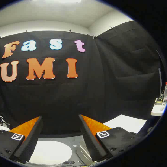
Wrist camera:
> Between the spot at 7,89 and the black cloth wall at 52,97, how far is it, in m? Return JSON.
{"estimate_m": 0.773}
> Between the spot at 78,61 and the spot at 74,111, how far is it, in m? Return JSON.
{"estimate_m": 0.938}
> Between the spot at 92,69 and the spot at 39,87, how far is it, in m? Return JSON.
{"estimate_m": 0.907}
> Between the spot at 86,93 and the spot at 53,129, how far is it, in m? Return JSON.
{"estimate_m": 0.988}
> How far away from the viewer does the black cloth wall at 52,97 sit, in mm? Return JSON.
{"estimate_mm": 1004}
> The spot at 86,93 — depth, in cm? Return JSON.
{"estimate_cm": 122.9}
